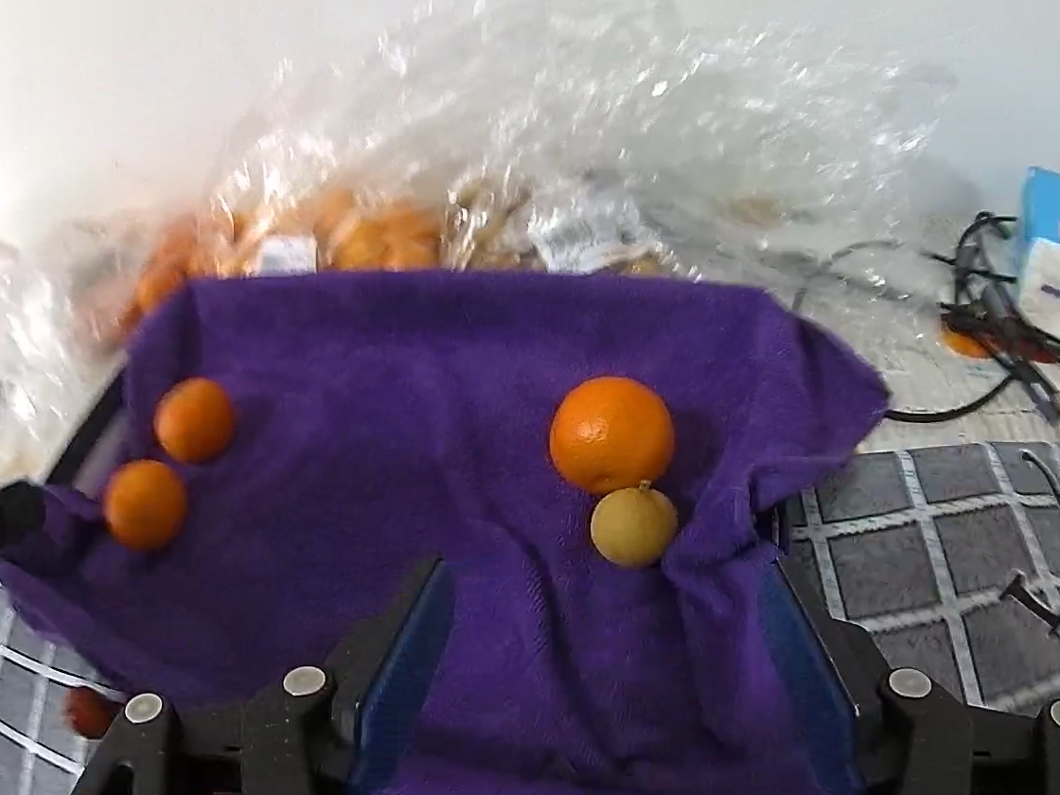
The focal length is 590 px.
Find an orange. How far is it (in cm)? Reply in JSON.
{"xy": [613, 428], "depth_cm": 18.6}
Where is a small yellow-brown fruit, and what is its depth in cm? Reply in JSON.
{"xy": [634, 522], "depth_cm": 17.6}
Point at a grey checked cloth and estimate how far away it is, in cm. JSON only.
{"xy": [913, 543], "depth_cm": 18.7}
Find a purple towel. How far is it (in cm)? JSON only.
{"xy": [603, 710], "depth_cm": 15.7}
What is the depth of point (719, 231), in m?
0.281
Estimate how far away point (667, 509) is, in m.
0.181
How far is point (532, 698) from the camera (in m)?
0.159
